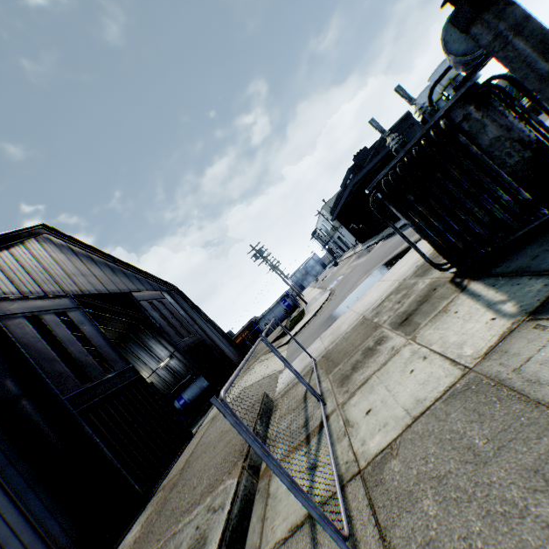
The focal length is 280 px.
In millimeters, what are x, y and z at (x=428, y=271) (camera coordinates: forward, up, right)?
(8437, 90, 4654)

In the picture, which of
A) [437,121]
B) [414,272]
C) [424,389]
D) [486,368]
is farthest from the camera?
[414,272]

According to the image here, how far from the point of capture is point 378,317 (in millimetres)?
8574

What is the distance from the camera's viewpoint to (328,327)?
14312 millimetres

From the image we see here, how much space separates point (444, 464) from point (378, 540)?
1025mm

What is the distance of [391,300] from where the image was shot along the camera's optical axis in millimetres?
9033

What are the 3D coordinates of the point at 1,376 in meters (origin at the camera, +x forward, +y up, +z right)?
(10.47, -3.81, -10.22)

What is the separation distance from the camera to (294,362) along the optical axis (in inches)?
507

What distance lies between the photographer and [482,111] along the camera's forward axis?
5.10 metres

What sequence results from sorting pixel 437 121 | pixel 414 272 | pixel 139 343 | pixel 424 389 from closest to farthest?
pixel 424 389, pixel 437 121, pixel 414 272, pixel 139 343

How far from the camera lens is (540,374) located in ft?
9.69

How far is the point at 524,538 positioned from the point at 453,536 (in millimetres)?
562

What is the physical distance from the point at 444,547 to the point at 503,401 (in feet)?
5.08

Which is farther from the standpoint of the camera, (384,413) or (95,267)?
(95,267)

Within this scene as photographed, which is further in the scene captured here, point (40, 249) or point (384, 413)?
point (40, 249)

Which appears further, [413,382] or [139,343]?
[139,343]

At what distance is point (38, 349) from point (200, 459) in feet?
27.5

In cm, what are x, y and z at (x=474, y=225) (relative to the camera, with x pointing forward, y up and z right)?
(535, 94, 382)

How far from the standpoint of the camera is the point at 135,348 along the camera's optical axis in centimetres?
3054

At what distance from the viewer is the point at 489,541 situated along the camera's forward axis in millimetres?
2170

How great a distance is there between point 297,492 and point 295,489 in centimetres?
3

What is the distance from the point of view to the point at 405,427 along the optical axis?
12.7 ft

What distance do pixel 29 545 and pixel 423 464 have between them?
34.3ft
